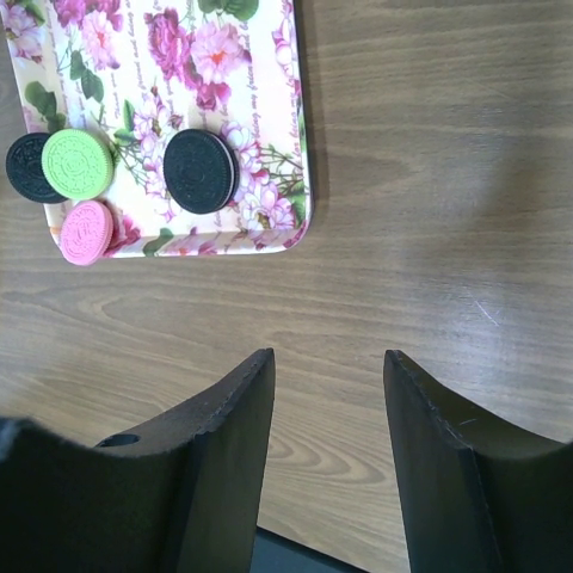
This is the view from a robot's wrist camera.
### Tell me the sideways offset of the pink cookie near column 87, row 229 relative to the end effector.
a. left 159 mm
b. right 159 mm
a.

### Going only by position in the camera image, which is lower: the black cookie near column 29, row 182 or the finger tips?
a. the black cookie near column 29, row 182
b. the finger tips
b.

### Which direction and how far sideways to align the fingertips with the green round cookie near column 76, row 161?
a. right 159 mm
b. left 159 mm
b.

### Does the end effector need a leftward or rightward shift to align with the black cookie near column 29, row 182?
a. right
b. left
b.

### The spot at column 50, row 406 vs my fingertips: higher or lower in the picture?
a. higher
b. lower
b.

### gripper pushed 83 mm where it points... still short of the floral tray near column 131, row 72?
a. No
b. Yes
b.

